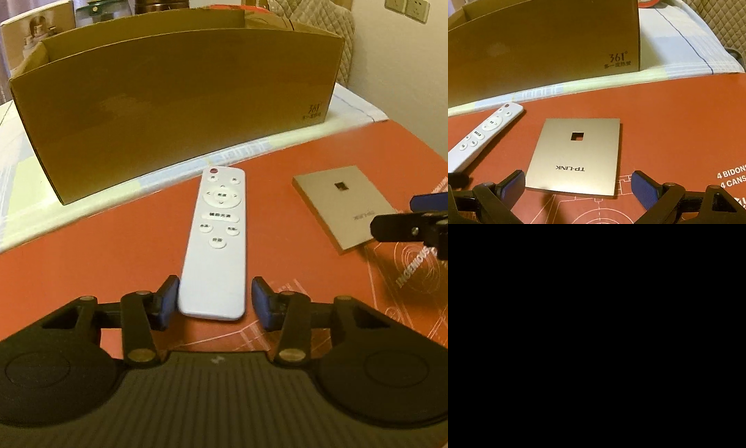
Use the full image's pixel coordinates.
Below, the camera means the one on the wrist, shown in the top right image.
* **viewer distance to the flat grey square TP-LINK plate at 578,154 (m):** 0.19
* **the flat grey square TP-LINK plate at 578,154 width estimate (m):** 0.09
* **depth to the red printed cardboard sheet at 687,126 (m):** 0.20
